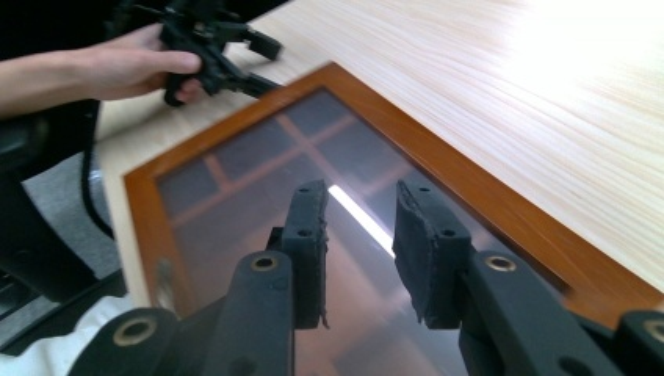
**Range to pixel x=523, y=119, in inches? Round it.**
About 11in

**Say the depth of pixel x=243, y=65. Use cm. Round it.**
About 44cm

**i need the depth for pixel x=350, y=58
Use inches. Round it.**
About 16in

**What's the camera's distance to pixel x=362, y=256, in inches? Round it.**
About 9in

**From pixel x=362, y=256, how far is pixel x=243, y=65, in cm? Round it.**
About 33cm

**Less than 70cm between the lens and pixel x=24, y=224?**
Yes

